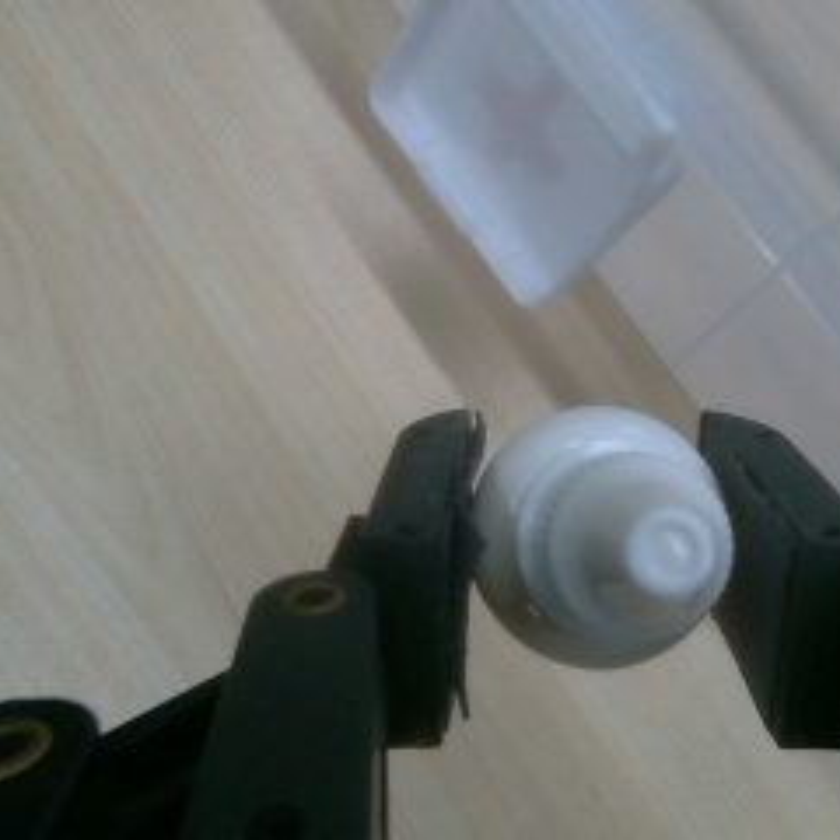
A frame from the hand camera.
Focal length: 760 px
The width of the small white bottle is 26 mm.
